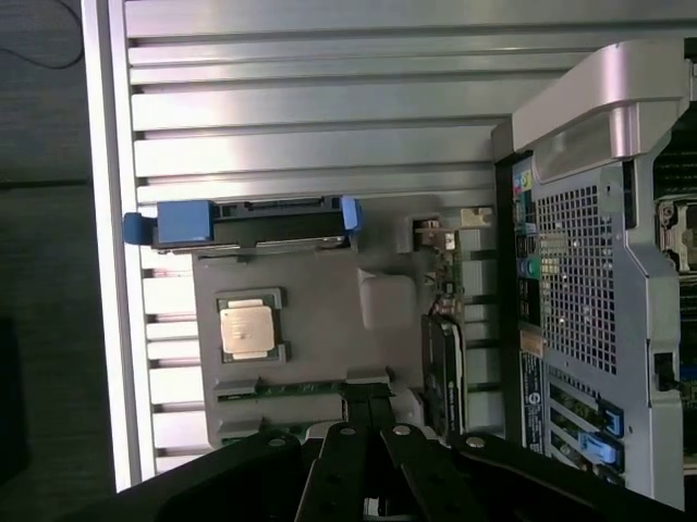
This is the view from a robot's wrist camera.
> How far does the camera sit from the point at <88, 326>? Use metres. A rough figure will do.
The camera is 1.22 metres from the point at <88, 326>.
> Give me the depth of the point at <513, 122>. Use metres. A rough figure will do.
About 0.32 metres.
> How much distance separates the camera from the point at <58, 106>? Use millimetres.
It's roughly 1210 millimetres from the lens.
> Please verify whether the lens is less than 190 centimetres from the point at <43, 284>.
Yes
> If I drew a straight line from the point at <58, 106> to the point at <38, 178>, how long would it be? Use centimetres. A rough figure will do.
Best guess: 22 centimetres.
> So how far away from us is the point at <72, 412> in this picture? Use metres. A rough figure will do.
Around 1.22 metres.
